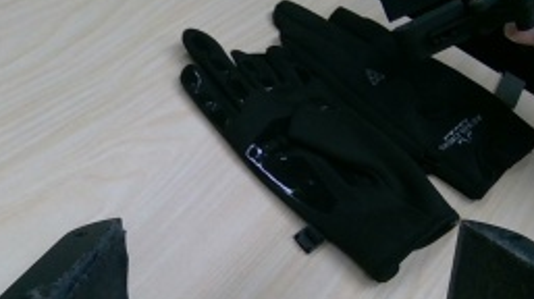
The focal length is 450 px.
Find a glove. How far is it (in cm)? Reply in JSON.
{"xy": [325, 160], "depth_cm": 28.5}
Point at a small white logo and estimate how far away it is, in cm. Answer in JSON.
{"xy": [458, 138], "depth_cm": 32.1}
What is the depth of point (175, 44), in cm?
33.2
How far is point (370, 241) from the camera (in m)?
0.25
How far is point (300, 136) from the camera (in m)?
0.29
